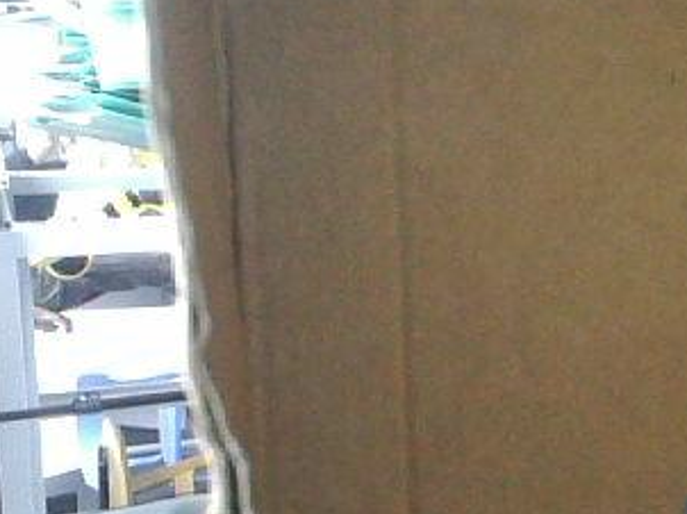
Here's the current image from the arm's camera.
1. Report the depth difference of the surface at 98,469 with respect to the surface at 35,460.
About 1.73 m.
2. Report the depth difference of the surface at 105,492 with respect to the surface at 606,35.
About 3.39 m.
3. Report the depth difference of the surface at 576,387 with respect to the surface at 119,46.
About -1.80 m.
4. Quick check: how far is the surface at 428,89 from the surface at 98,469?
About 3.64 m.
